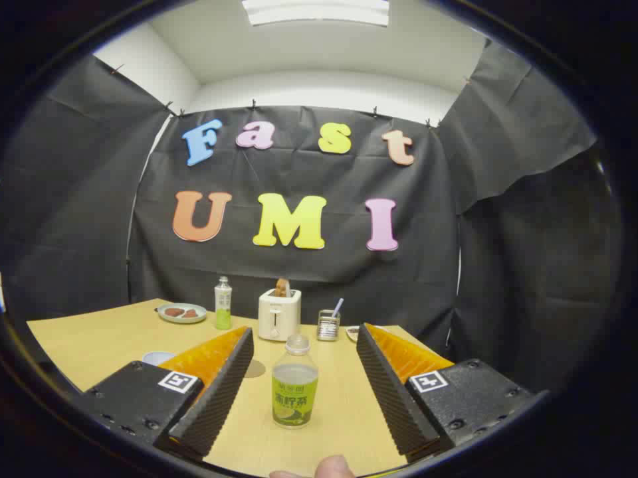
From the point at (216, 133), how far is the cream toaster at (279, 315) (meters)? 1.201 meters
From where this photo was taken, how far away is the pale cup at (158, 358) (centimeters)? 24.2 centimeters
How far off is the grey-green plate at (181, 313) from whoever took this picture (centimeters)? 63.8 centimeters
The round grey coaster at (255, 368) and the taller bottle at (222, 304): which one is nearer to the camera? the round grey coaster
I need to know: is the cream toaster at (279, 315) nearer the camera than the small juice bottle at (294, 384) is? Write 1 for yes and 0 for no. 0
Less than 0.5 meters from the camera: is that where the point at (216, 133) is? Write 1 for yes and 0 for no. 0
